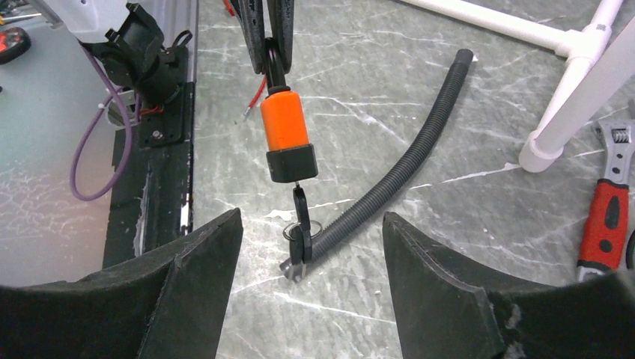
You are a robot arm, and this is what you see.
The red-handled wrench at pixel (607,221) is at a depth of 34.8 cm.
The side-to-side move that centers the gripper on the red-handled wrench at pixel (607,221) is 31.3 cm right.
